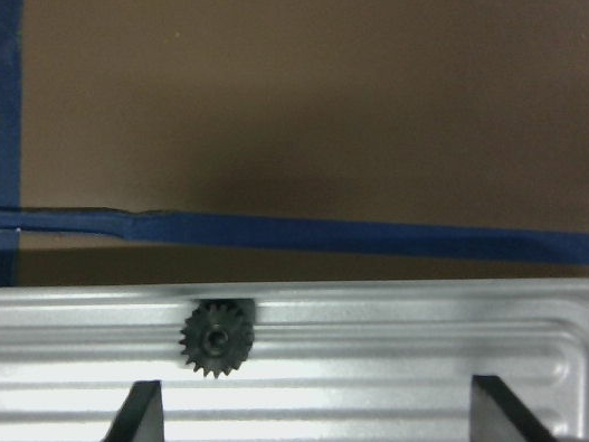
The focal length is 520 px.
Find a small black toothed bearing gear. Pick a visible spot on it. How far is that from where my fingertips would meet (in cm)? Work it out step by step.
Where the fingertips would meet: pixel (313, 392), depth ≈ 16.0 cm
Small black toothed bearing gear: pixel (217, 341), depth ≈ 15.7 cm
Ahead = object depth − fingertip depth = 15.7 − 16.0 = -0.3 cm
Right of the fingertips ≈ -2.9 cm
Down from the fingertips ≈ -1.6 cm
Total distance = √(ahead² + right² + down²) = √((-0.3)² + (-2.9)² + (-1.6)²) = 3.3 cm
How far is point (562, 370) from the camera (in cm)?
16.2
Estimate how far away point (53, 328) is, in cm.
16.5
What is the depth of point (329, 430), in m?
0.166
